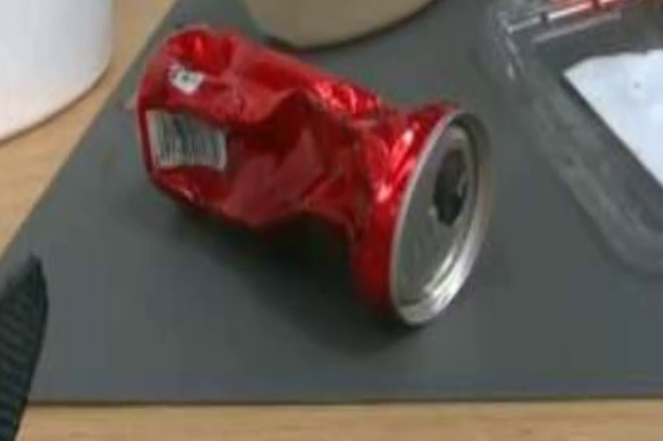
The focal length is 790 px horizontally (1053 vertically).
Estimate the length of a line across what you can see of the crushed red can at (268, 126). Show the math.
Physical size ≈ 13.1 cm
Edges: (150, 62), (483, 244)
Apparent size = √((483 − 150)² + (244 − 62)²) = 379 px
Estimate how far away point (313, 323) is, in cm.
24.7
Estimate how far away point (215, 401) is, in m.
0.224
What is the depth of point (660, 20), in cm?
39.0
